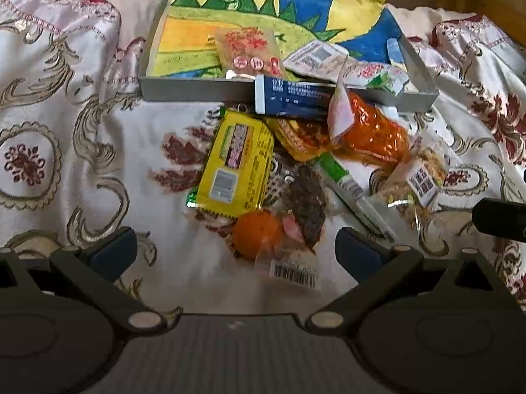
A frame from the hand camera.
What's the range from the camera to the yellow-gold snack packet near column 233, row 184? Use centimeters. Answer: around 23.4 cm
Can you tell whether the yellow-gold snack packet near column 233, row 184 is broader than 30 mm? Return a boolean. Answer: true
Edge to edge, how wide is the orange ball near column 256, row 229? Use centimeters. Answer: around 3.4 cm
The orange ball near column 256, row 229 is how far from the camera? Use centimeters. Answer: around 19.9 cm
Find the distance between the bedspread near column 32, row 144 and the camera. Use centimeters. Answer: around 20.1 cm
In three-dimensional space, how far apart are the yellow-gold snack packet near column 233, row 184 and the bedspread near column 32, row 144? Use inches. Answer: around 6.3 in
